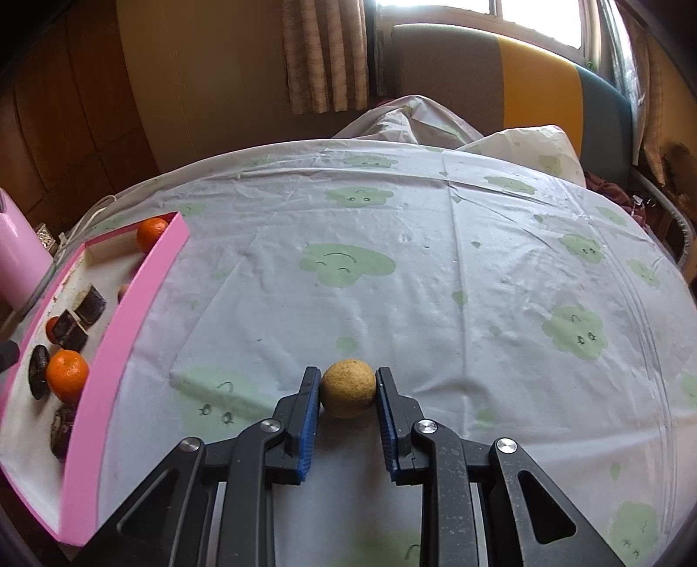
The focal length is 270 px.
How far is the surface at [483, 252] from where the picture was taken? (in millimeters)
Somewhere near 185 mm.
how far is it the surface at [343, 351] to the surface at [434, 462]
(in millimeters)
87 mm or so.
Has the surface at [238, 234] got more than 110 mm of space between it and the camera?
yes
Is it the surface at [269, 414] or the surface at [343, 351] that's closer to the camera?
Closer: the surface at [269, 414]
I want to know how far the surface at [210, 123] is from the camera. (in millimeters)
Maybe 1031 mm.
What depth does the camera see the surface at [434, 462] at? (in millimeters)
Roughly 61 mm.
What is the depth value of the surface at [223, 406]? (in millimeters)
Depth: 124 mm.
